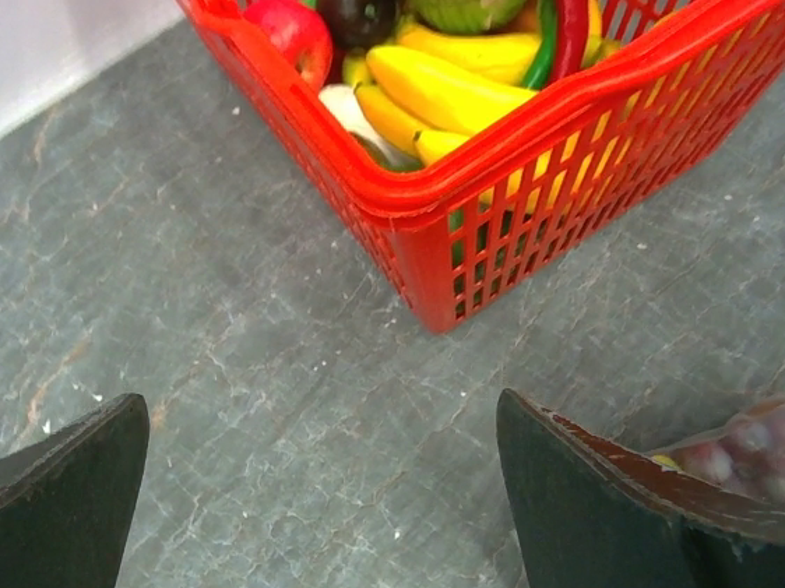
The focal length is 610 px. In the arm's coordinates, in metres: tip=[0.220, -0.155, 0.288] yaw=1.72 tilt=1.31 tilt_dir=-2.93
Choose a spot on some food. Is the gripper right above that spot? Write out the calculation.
Food: at (299, 39)
Where the gripper would land: (414, 526)
Offset right in the picture ~ -0.053 m
Offset up in the picture ~ 0.329 m
Picture right, in the arm's axes = (cos(yaw), sin(yaw)) = (cos(1.72), sin(1.72)) = (-0.149, 0.989)
Picture up, in the arm's axes = (-sin(yaw), cos(yaw)) = (-0.989, -0.149)
Move = offset right * picture right + offset up * picture up = -0.053 * (-0.149, 0.989) + 0.329 * (-0.989, -0.149) = (-0.317, -0.101) m
Goal = tip + move = (0.220, -0.155) + (-0.317, -0.101) = (-0.097, -0.256) m
Length of the move = sqrt((-0.317)**2 + (-0.101)**2) = 0.333 m
Lined up (within 0.02 m)? 0.333 >= 0.02, so no
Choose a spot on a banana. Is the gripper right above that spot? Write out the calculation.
Banana: at (447, 95)
Where the gripper would land: (414, 526)
Offset right in the picture ~ 0.045 m
Offset up in the picture ~ 0.220 m
Picture right, in the arm's axes = (cos(yaw), sin(yaw)) = (cos(1.72), sin(1.72)) = (-0.149, 0.989)
Picture up, in the arm's axes = (-sin(yaw), cos(yaw)) = (-0.989, -0.149)
Move = offset right * picture right + offset up * picture up = 0.045 * (-0.149, 0.989) + 0.220 * (-0.989, -0.149) = (-0.224, 0.012) m
Goal = tip + move = (0.220, -0.155) + (-0.224, 0.012) = (-0.004, -0.143) m
Length of the move = sqrt((-0.224)**2 + 0.012**2) = 0.224 m
Lined up (within 0.02 m)? 0.224 >= 0.02, so no
